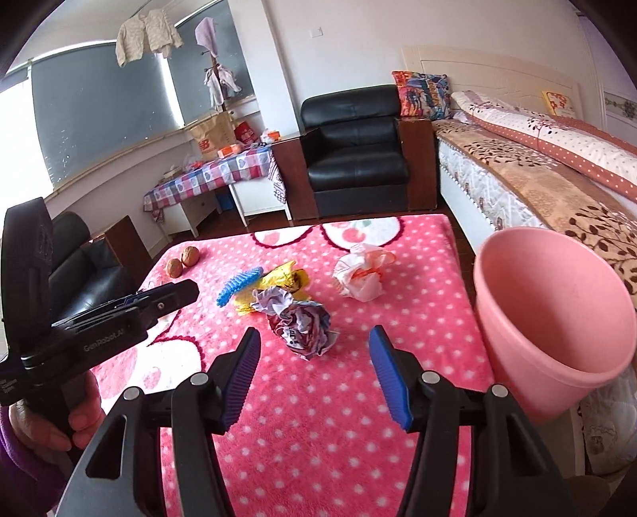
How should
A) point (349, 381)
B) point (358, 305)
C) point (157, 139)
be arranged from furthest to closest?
point (157, 139) → point (358, 305) → point (349, 381)

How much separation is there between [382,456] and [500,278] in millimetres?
237

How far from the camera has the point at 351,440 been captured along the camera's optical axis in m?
0.143

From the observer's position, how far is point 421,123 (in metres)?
1.003

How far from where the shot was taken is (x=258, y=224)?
170.1cm

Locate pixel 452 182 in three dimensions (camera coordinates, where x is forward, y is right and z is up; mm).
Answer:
(982, 641, 415)

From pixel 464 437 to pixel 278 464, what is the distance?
0.433 ft

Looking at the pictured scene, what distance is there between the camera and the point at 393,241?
311 millimetres

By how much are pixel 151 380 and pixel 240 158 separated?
4.731 feet

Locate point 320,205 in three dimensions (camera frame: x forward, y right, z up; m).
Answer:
(1.432, 0.024, 0.385)

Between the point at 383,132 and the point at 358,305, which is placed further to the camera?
the point at 383,132

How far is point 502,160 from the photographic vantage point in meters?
0.505

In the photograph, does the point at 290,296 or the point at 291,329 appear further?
the point at 291,329

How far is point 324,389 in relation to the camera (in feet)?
0.603

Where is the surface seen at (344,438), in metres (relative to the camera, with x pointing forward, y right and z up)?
(0.146, 0.020, -0.121)

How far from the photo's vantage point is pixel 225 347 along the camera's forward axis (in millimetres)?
242

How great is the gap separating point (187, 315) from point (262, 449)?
0.215 metres

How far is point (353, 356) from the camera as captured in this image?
0.667ft

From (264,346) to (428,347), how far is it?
0.509 feet

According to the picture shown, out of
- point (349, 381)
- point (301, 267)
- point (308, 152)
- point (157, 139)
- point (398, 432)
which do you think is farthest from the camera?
point (157, 139)

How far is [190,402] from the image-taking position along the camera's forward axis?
0.199 ft

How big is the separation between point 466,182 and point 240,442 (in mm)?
1022

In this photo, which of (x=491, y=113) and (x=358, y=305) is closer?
(x=358, y=305)
